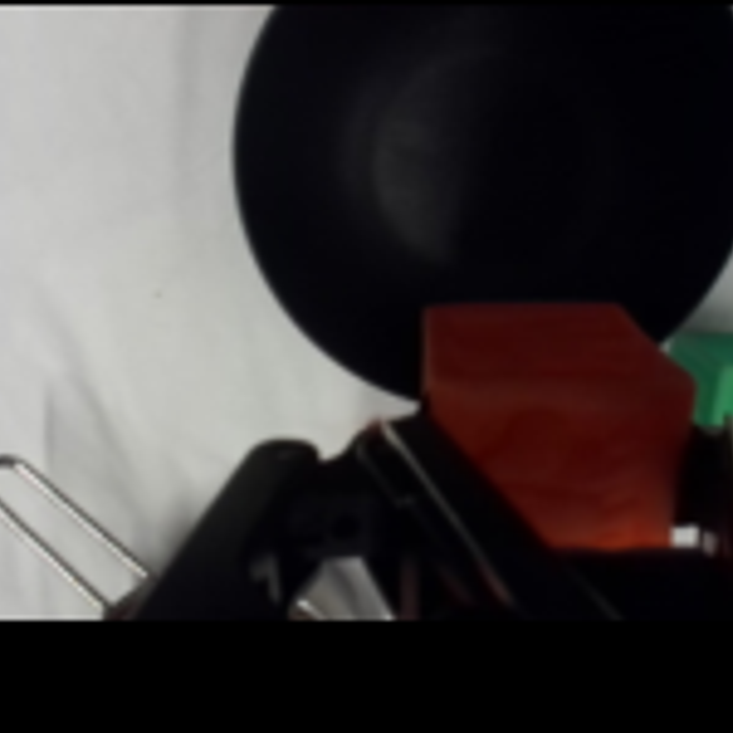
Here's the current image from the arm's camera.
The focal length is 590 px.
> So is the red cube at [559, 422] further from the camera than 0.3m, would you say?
Nope
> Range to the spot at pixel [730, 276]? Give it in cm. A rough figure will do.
24cm
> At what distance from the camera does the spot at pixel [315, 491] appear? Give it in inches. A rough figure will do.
4in
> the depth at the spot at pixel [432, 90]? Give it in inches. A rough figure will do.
9in
